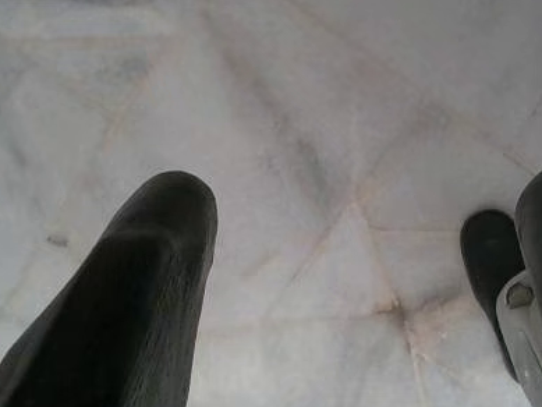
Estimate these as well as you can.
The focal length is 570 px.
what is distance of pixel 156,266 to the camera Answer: 0.075 m
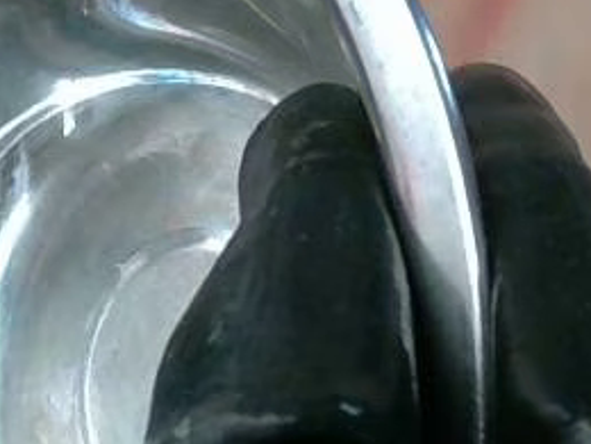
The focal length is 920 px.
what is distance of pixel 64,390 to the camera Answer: 0.149 m
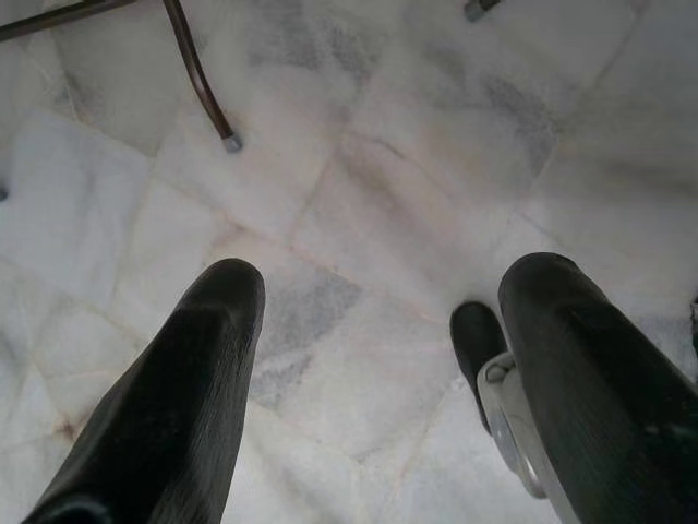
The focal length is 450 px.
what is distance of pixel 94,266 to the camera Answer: 0.713 m
